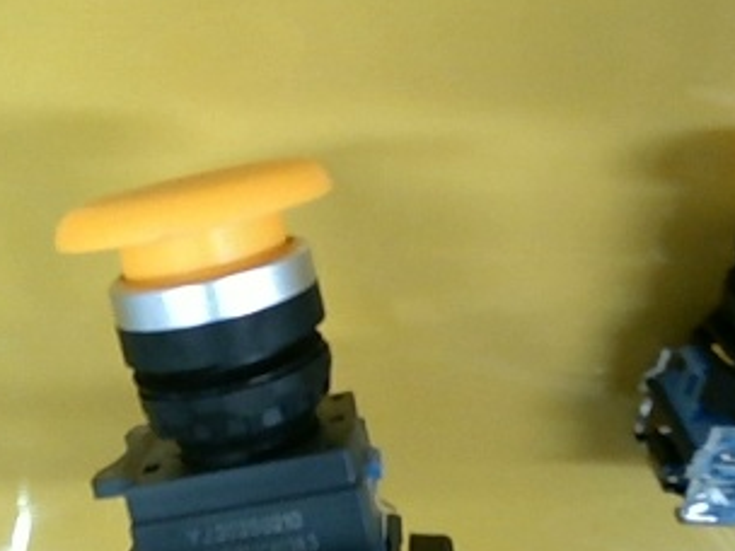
Prompt: Given 7 cm, is the yellow-capped button at column 226, row 455 nearer the camera than that? (yes/no)
Response: no

Prompt: Please compute the straight-line distance between the surface at column 351, row 114 and the surface at column 197, row 470. Answer in centimetres.
Response: about 8.0 cm

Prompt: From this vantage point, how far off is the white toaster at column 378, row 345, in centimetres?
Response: white toaster not found

